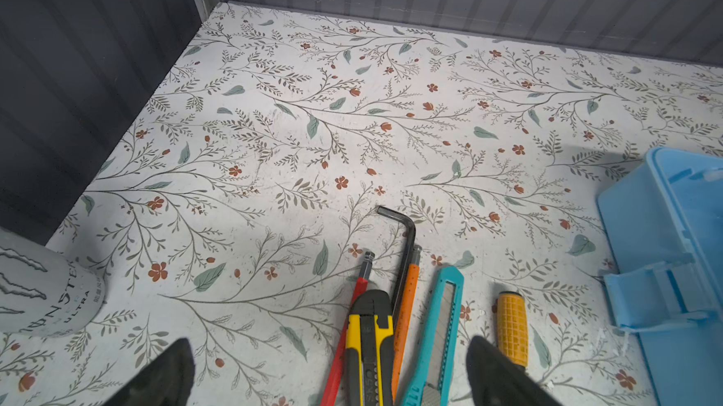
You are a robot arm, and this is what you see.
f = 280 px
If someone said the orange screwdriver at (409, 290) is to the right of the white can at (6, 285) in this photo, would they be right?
yes
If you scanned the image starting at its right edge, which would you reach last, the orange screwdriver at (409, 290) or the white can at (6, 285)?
the white can
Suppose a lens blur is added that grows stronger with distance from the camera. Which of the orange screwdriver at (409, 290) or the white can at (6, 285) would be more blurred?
the orange screwdriver
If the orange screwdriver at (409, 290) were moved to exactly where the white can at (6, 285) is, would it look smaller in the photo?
no
